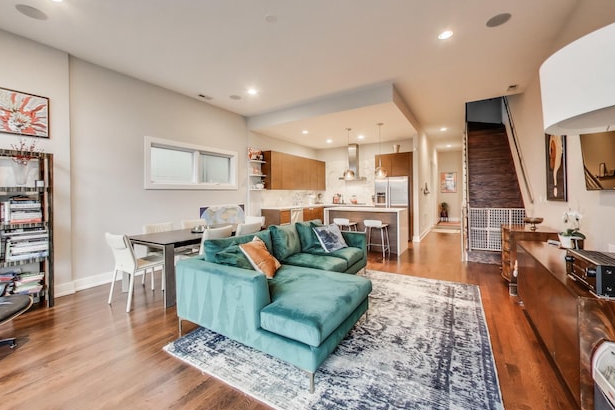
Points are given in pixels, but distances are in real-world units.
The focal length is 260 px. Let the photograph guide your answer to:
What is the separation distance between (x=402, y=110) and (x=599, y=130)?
14.5ft

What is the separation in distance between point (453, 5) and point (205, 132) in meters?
4.53

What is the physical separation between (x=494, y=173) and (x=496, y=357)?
171 inches

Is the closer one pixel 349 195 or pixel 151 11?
pixel 151 11

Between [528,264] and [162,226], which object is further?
[162,226]

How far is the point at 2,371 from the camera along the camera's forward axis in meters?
1.95

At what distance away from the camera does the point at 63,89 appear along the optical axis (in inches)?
138

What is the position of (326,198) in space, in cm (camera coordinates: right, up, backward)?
(66, 22, -909)

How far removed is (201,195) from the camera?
5342 mm

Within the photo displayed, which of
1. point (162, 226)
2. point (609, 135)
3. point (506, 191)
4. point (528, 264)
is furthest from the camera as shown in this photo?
point (506, 191)

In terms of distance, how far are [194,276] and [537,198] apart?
5.08 meters

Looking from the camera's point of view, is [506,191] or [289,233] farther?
[506,191]

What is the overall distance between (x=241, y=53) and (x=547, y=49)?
4008mm

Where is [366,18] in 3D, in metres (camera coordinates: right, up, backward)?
(0.63, 1.99, -2.81)

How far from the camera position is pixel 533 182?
4329 mm

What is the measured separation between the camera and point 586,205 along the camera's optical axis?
8.42ft

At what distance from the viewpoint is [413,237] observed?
7086 millimetres

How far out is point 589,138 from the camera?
7.05ft

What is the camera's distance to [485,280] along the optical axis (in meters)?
3.85

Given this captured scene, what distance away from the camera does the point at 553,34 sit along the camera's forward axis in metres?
3.10

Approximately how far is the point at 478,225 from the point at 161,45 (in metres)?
5.81

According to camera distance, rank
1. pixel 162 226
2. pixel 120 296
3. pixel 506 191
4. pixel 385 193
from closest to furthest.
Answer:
1. pixel 120 296
2. pixel 162 226
3. pixel 506 191
4. pixel 385 193

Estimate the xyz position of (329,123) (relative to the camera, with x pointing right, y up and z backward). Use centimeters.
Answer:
(49, 181, -585)
